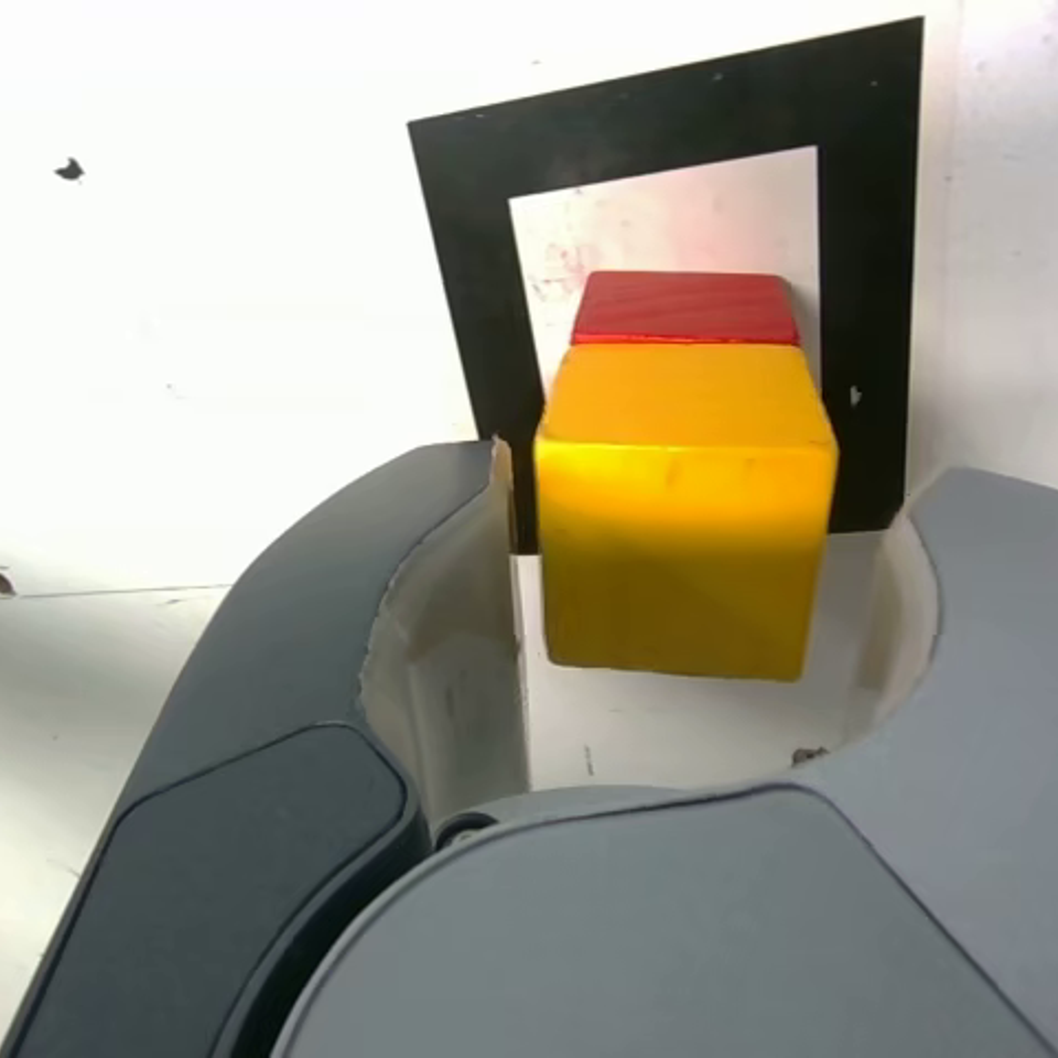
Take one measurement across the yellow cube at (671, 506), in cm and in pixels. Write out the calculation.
Actual size ≈ 3.9 cm
Edge pixels: (537, 500), (828, 515)
Apparent size = √((828 - 537)² + (515 - 500)²) = 291 px
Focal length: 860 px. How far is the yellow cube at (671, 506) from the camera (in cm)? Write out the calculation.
Distance = focal length × actual size / apparent size = 860 × 3.9 / 291 = 11.5 cm
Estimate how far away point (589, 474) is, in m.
0.117
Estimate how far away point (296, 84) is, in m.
0.176
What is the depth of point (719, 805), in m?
0.061
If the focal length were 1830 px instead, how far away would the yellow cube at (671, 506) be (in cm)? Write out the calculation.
Distance = focal length × actual size / apparent size = 1830 × 3.9 / 291 = 24.5 cm
